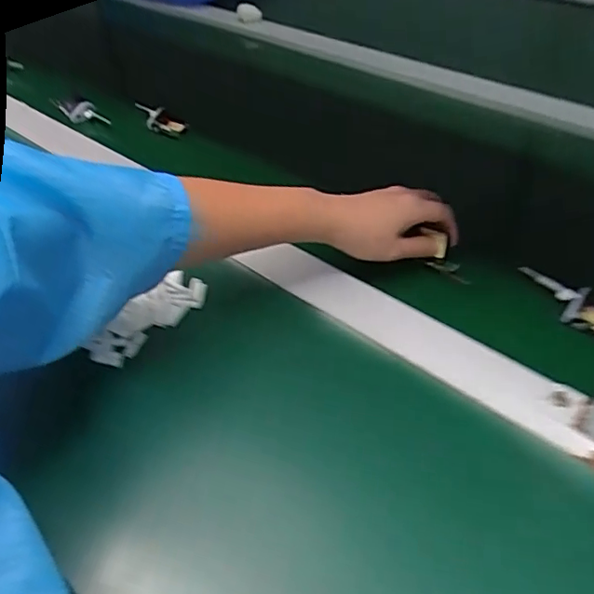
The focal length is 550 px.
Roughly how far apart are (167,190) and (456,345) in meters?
0.25

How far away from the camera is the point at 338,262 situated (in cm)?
49.5

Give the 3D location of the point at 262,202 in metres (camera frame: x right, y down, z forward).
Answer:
(-0.028, -0.075, 0.440)

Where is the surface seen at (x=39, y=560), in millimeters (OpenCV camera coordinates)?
(-123, 126, 264)

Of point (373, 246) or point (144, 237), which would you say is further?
point (373, 246)

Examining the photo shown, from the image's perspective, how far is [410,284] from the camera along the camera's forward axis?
51.5 cm

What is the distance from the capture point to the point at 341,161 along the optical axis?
949 millimetres

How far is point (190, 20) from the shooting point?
1.07 m

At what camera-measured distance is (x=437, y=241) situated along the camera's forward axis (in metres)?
0.50

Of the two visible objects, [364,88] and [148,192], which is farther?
[364,88]

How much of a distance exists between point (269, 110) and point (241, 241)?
0.66 m

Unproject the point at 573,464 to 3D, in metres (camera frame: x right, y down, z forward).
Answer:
(0.185, 0.111, 0.368)

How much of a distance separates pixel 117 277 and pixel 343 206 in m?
0.20

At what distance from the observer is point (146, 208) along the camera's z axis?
1.162 ft

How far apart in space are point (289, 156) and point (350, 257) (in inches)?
22.56

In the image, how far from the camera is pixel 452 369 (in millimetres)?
438

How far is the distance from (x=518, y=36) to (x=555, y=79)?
0.364 ft

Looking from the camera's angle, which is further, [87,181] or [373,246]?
[373,246]

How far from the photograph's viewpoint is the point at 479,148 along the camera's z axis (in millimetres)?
740

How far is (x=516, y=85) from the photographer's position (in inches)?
30.41

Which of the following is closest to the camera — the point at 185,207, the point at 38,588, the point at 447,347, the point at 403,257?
the point at 38,588

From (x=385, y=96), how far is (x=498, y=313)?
50.6 centimetres

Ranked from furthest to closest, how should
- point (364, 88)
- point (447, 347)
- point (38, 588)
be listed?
1. point (364, 88)
2. point (447, 347)
3. point (38, 588)
